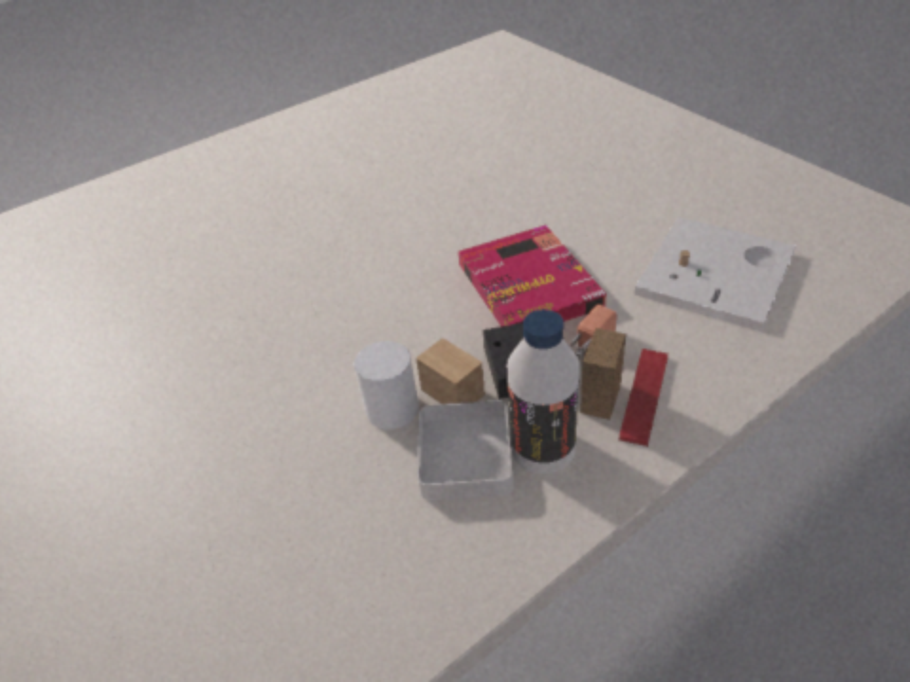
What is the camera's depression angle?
~43°.
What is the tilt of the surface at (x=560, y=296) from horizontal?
~1°.
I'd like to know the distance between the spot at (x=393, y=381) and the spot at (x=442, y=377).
~4.9 centimetres.
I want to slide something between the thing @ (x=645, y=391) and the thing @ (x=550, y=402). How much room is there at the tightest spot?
~3.8 centimetres.
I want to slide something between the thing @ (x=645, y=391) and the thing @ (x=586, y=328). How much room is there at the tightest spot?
~3.5 centimetres.
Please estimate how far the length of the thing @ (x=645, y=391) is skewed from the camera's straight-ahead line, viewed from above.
~25°.
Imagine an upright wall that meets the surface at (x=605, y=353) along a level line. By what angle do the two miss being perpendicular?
~1°.
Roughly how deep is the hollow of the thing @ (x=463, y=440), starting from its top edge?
~2.0 centimetres.
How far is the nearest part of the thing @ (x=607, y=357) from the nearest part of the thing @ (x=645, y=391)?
~1.1 centimetres.
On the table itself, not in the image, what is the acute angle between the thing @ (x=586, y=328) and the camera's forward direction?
~42°.
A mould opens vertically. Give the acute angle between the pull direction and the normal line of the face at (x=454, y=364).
~0°.
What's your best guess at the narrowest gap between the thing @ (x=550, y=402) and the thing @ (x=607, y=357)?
~2.3 centimetres.
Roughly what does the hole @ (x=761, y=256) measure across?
~3.8 centimetres.
